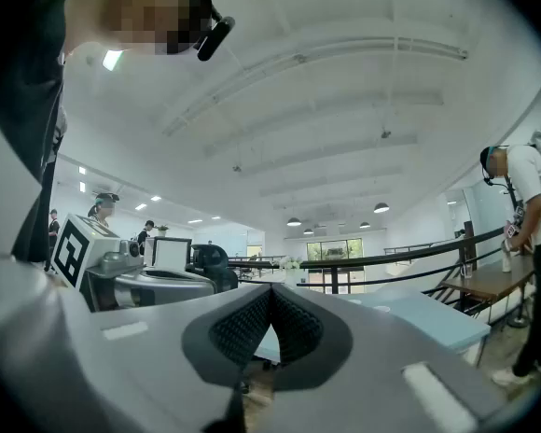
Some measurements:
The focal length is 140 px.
the spot at (227,264) distance to camera (meters) = 0.90
the spot at (182,146) distance to camera (meters) = 2.93
the spot at (224,205) distance to camera (meters) = 4.71
the spot at (277,110) distance to camera (meters) = 2.38
the spot at (386,167) distance to camera (meters) = 3.84
the spot at (256,85) distance to camera (meters) = 1.83
